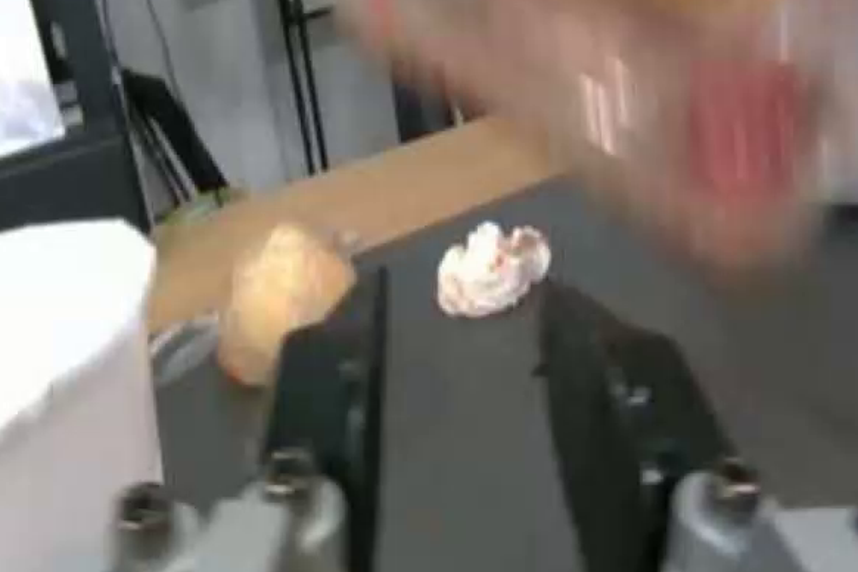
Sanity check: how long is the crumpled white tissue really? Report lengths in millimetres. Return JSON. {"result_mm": 67}
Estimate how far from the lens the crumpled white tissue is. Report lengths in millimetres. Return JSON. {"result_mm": 401}
